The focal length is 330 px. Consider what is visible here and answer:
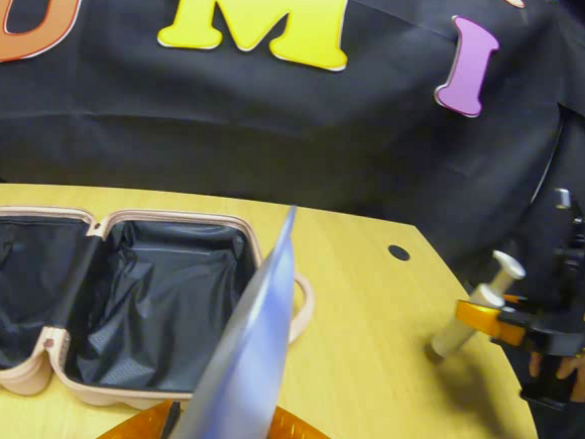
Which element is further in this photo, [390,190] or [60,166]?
[390,190]

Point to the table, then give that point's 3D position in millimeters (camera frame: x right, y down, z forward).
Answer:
(362, 374), at (104, 225, 372)

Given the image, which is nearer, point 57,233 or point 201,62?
point 57,233

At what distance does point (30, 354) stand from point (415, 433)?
0.461 m

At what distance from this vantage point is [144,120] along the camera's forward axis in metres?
0.502

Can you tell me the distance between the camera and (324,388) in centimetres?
33.7

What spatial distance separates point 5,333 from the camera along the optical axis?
0.201 metres

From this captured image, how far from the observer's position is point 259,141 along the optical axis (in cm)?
58.2

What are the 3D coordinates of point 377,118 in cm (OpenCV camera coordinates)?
(17.7, -23.0, 60.1)

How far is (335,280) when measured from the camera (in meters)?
0.532

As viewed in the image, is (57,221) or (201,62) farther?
(201,62)

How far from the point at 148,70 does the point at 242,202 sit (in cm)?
35.1

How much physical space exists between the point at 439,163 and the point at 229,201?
0.492m

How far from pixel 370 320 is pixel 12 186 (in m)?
0.763

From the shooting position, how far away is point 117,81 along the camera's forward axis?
44.6 centimetres

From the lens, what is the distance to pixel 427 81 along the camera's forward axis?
22.23 inches

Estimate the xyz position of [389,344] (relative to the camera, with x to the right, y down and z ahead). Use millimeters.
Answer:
(157, 205, 438)

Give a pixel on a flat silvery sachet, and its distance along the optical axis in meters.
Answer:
(231,385), 0.077 meters

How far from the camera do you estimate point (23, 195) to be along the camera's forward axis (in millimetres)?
482
